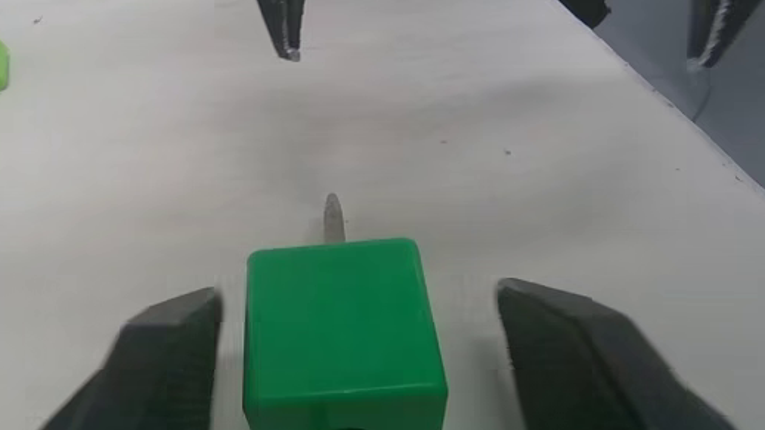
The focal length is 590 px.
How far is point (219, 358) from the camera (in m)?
0.114
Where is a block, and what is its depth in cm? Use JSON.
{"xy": [343, 347], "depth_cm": 8.6}
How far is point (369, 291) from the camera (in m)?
0.083
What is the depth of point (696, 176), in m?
0.141
